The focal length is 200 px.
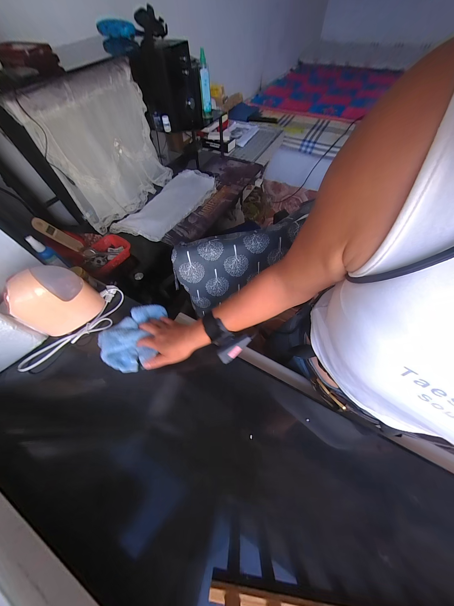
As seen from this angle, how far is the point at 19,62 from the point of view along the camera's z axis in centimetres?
50.3

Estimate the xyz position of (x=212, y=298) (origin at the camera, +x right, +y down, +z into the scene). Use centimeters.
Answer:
(-3.2, -1.0, 45.6)

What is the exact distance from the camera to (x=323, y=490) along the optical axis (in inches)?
47.17

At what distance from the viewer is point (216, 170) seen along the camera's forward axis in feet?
3.481

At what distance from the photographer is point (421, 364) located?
0.537 ft

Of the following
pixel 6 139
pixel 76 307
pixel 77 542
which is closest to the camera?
pixel 77 542

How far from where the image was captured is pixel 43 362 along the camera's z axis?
1.444 feet

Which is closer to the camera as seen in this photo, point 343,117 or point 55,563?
point 55,563

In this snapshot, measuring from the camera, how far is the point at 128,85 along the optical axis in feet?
2.546

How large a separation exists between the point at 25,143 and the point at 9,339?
568mm

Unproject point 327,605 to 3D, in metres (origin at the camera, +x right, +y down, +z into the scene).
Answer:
(0.128, 0.384, 0.259)

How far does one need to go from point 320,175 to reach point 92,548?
1998mm

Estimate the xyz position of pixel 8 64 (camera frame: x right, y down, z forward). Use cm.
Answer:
(-54.7, -59.6, 51.0)

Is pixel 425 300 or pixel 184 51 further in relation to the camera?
pixel 184 51

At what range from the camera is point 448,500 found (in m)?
0.514

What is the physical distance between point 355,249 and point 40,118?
35.29 inches

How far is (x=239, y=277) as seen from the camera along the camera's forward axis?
42.9cm

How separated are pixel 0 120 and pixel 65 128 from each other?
0.482 feet

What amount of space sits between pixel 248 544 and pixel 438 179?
2.414ft

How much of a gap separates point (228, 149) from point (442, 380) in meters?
1.522

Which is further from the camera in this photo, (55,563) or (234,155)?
(234,155)

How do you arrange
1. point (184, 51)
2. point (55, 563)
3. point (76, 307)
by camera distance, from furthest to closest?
point (184, 51), point (76, 307), point (55, 563)

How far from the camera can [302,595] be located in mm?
272
